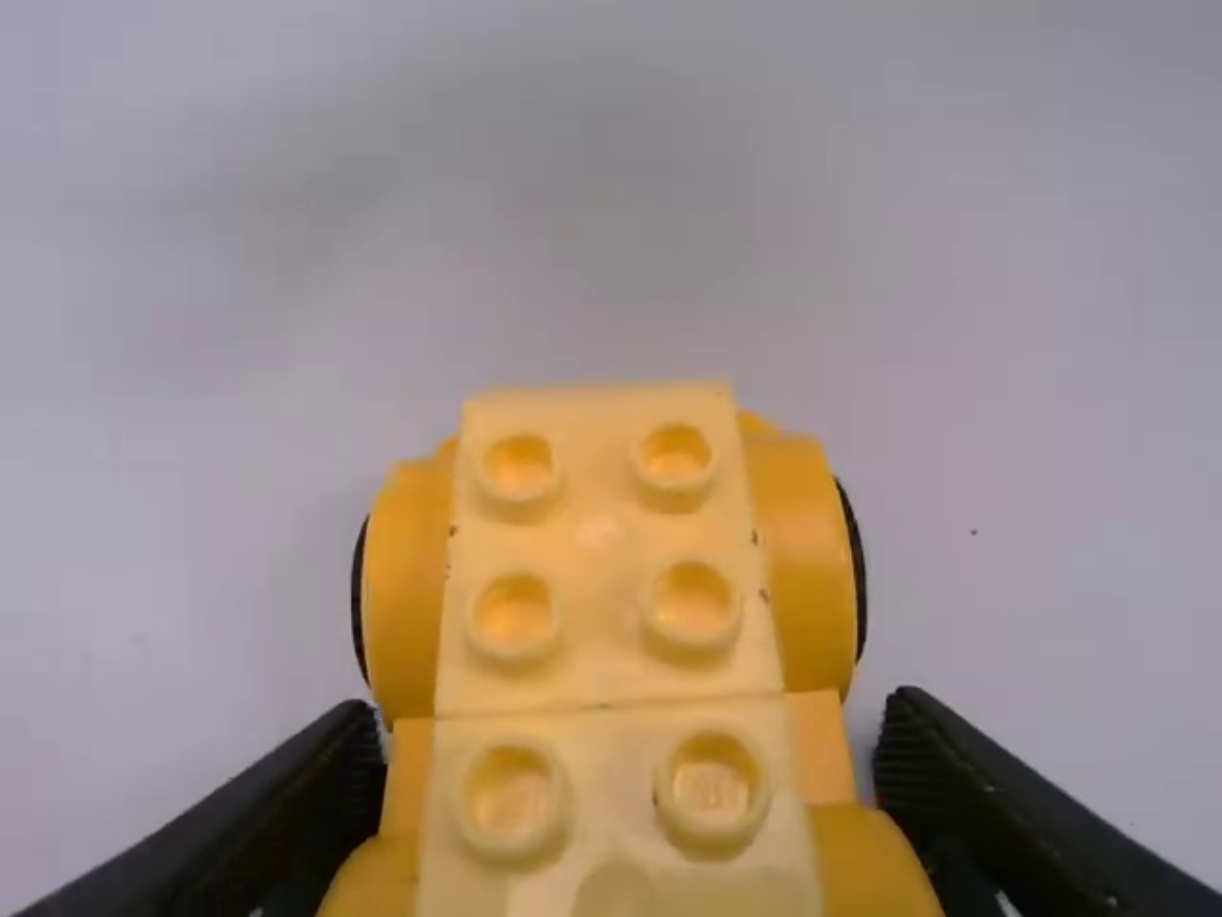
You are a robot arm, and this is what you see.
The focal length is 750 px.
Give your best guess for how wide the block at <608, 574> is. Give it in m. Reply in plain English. Width-wise, the block at <608, 574> comes in at 0.03 metres.
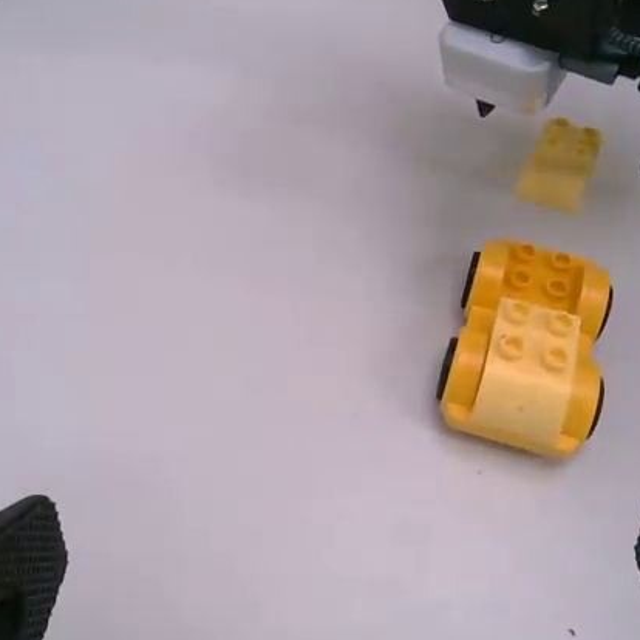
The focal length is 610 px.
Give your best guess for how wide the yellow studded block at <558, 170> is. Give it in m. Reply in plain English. Width-wise, the yellow studded block at <558, 170> comes in at 0.03 metres.
